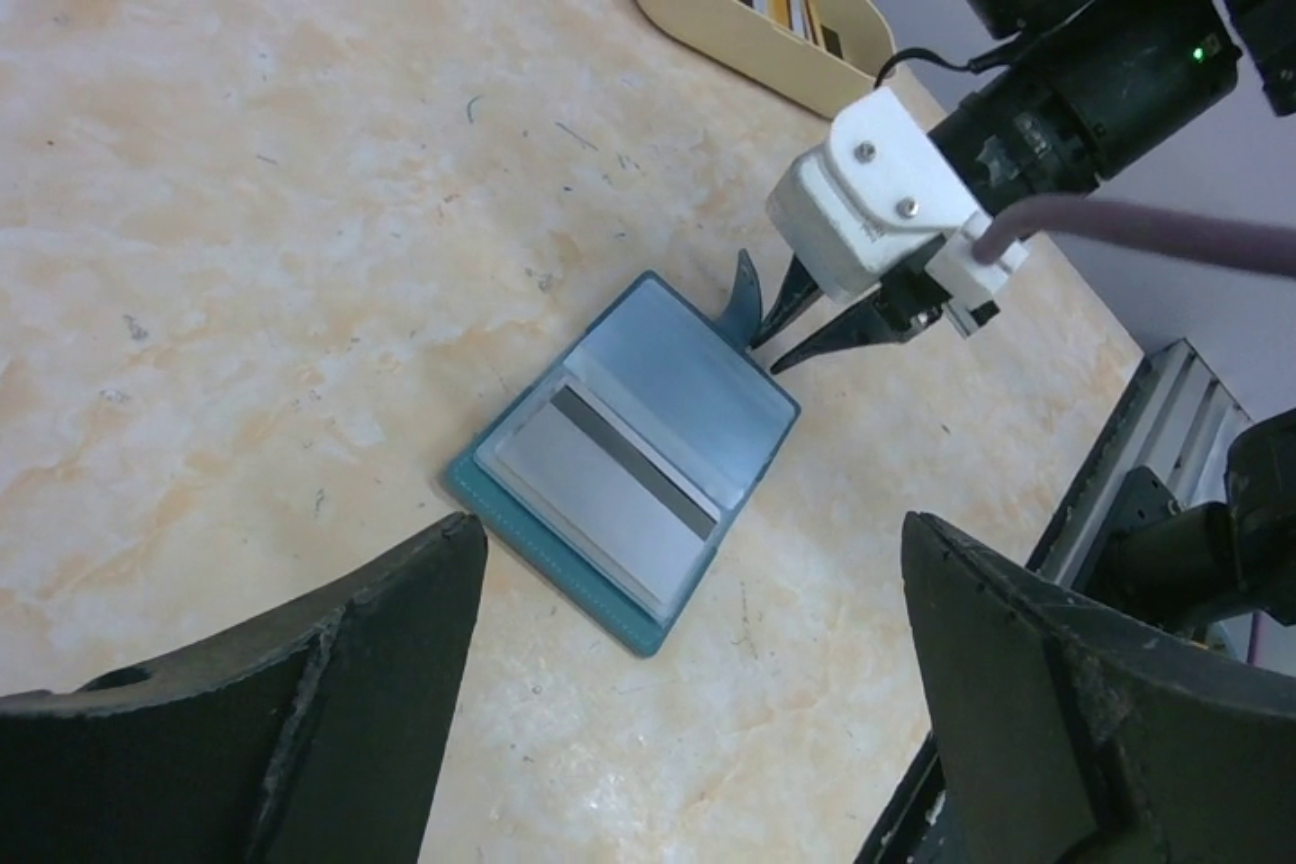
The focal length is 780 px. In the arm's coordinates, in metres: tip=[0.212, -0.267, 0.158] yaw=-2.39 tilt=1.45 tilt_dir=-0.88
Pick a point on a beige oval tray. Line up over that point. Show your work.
Beige oval tray: at (780, 63)
Where the gripper would land: (486, 697)
Error right in the picture ≈ 0.122 m
Error up in the picture ≈ 0.401 m
Picture right, in the arm's axes = (cos(yaw), sin(yaw)) = (cos(-2.39), sin(-2.39)) = (-0.731, -0.683)
Picture up, in the arm's axes = (-sin(yaw), cos(yaw)) = (0.683, -0.731)
Move = error right × picture right + error up × picture up = 0.122 × (-0.731, -0.683) + 0.401 × (0.683, -0.731) = (0.185, -0.376) m
Target = tip + move = (0.212, -0.267) + (0.185, -0.376) = (0.397, -0.643) m
Length of the move = √(0.185² + (-0.376)²) = 0.419 m
Lined up already (within 0.02 m)? 0.419 ≥ 0.02, so no
